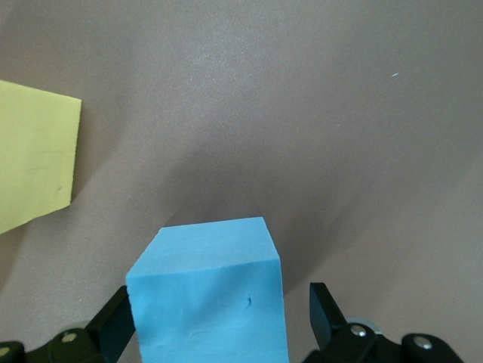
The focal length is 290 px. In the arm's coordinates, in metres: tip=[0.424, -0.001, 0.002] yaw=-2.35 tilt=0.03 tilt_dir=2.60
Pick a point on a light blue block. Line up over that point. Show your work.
Light blue block: pixel (205, 290)
Going straight down, the gripper lands at: (223, 289)
Error right in the picture ~ -0.005 m
Error up in the picture ~ 0.026 m
Picture right, in the arm's axes = (cos(yaw), sin(yaw)) = (cos(-2.35), sin(-2.35)) = (-0.703, -0.711)
Picture up, in the arm's axes = (-sin(yaw), cos(yaw)) = (0.711, -0.703)
Move = error right * picture right + error up * picture up = -0.005 * (-0.703, -0.711) + 0.026 * (0.711, -0.703) = (0.022, -0.015) m
Goal = tip + move = (0.424, -0.001) + (0.022, -0.015) = (0.446, -0.016) m
Distance to move = sqrt(0.022**2 + (-0.015)**2) = 0.027 m
Already lined up (within 0.02 m)? 0.027 >= 0.02, so no
